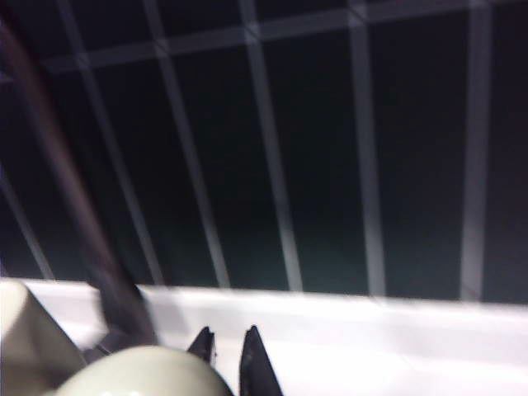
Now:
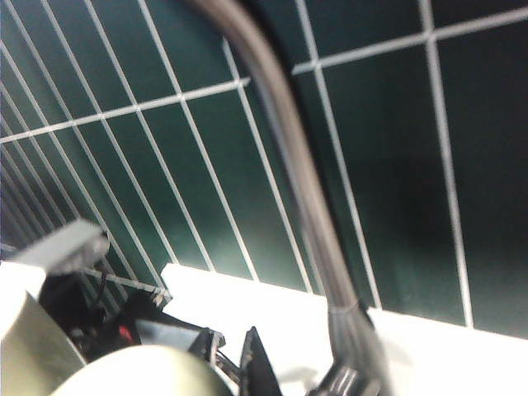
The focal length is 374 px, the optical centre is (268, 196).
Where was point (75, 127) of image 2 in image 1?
out of view
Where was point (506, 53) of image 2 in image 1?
[215, 74]
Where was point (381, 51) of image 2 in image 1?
[138, 63]
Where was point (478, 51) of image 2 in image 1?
[199, 71]
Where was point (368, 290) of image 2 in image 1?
[149, 270]
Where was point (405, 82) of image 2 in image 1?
[157, 89]
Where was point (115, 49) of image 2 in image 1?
out of view
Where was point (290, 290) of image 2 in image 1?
[80, 282]
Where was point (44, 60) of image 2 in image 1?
out of view
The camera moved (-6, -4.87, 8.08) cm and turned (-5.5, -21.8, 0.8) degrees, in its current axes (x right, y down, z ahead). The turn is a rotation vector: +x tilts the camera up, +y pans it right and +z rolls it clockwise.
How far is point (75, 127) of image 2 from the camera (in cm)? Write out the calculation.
In image 1: out of view, so can't triangulate
Depth by eye ≈ 51.7 cm
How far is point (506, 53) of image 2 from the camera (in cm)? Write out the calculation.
In image 1: (215, 74)
Lens distortion: small
Corrected for the turn = (215, 74) rotated by (5.5, 21.8, -0.8) degrees = (358, 30)
Shift in x = 358 - 506 = -148 px
Pixels from centre = 358 - 268 = 90 px
Depth = (focal length · move right - pixels from centre · move ahead) / shift = (374 · (-6) - 90 · 8.08) / (-148) = (-2244 - 727.2) / (-148) = -2971.2 / (-148) = 20.1 cm
